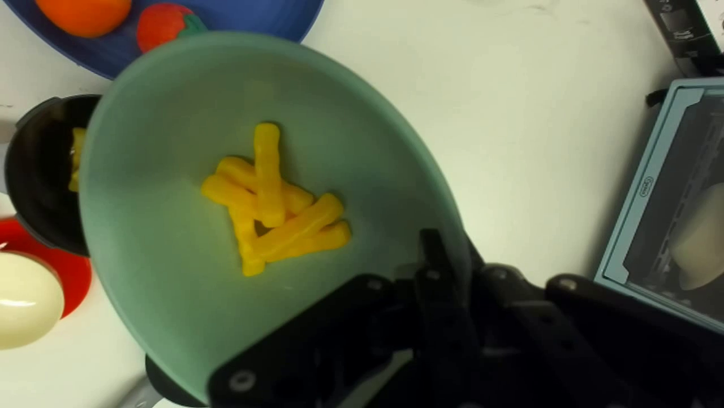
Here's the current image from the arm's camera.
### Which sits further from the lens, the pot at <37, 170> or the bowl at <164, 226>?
pot

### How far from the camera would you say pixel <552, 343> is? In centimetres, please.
9.0

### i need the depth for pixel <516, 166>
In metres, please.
0.506

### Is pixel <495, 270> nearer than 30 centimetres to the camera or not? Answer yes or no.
yes

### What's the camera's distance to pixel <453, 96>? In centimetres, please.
45.3

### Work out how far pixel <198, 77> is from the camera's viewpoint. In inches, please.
6.2

